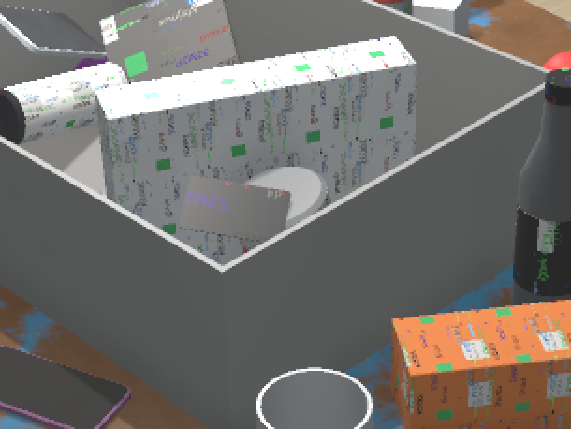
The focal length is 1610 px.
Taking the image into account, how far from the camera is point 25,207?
1389 mm

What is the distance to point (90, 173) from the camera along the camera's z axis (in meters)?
1.64

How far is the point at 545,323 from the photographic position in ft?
4.26

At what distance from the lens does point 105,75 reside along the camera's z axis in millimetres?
1521

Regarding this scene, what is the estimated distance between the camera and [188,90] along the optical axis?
4.556 ft

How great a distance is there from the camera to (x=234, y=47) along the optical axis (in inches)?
61.30

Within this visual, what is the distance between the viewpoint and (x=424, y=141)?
5.206ft

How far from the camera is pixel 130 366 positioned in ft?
4.49

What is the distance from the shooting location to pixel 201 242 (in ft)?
4.75
